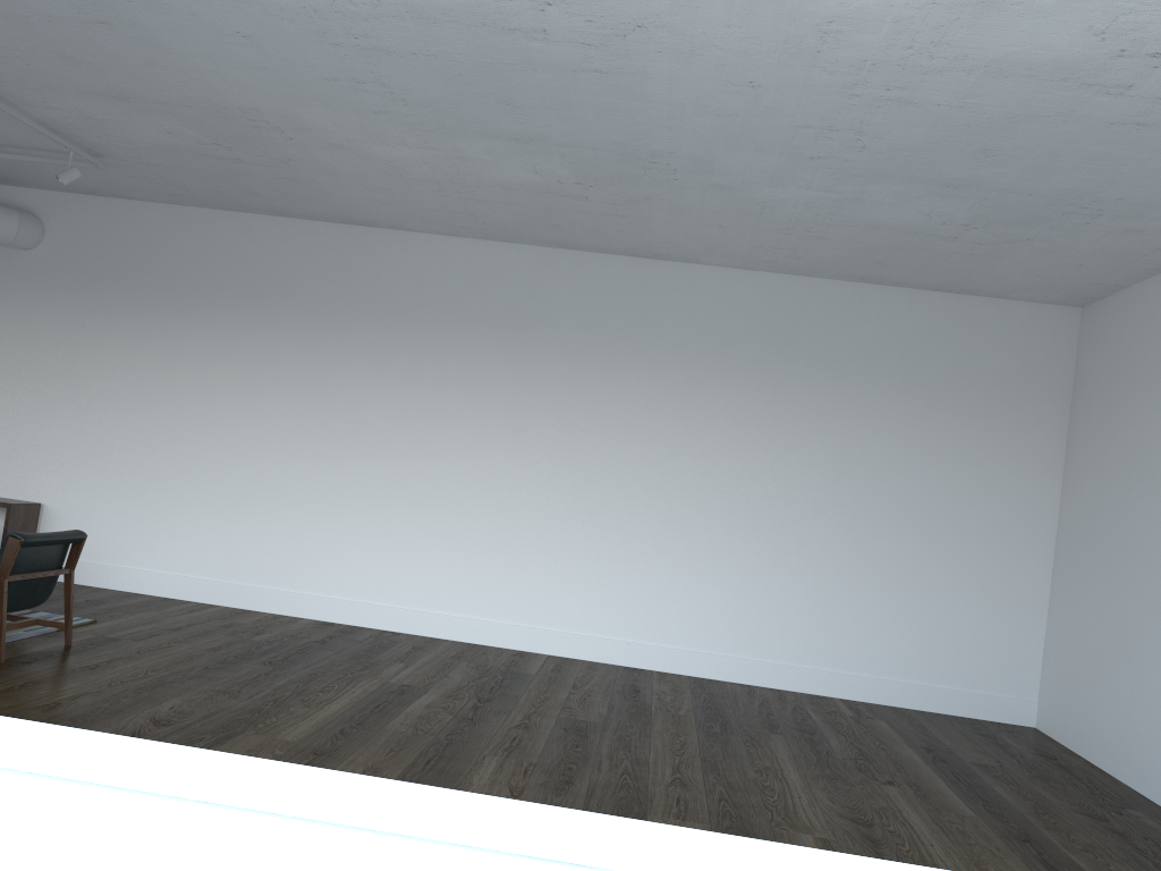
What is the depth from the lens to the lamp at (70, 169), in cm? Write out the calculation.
Opposite edges: (73, 153), (57, 180)
Real size across the line of sight ≈ 21.3 cm
Size in the image = √((73 - 57)² + (180 - 153)²) = 31 px
Focal length ≈ 1010 px
Distance = focal length · real size / size in the image = 1010 · 21.3 / 31 = 694.0 cm
